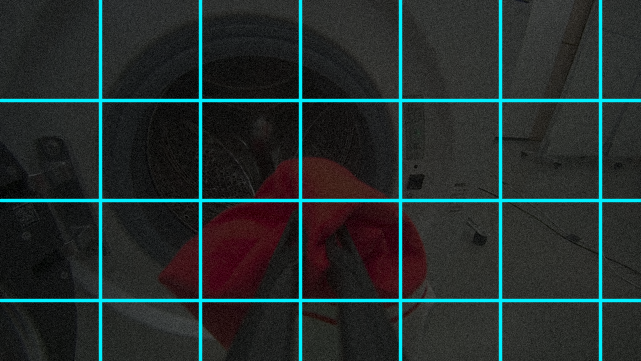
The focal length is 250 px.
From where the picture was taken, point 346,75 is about 23.9 cm away.
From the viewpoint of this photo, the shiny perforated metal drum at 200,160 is 60.2 cm away.
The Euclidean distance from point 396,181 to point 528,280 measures 85.9 cm.
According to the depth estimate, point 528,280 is 81.8 cm from the camera.
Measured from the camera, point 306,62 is 22.9 cm away.
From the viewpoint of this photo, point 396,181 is 31.4 cm away.
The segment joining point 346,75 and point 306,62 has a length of 4.2 cm.
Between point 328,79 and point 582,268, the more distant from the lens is point 582,268.
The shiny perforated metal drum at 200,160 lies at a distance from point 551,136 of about 286.9 cm.
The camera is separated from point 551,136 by 212.9 cm.
